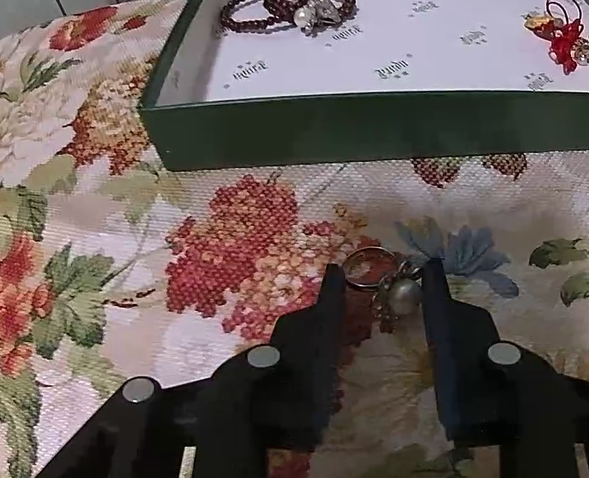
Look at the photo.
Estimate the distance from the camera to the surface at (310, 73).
Around 0.191 meters.
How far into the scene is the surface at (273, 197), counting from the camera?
Around 0.157 meters.
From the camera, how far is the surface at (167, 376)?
Around 0.126 meters.
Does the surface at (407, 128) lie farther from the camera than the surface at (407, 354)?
Yes.
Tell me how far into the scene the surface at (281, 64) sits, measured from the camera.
Around 0.197 meters.
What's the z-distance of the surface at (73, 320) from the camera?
Around 0.139 meters.
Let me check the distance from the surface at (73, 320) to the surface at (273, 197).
Around 0.091 meters.
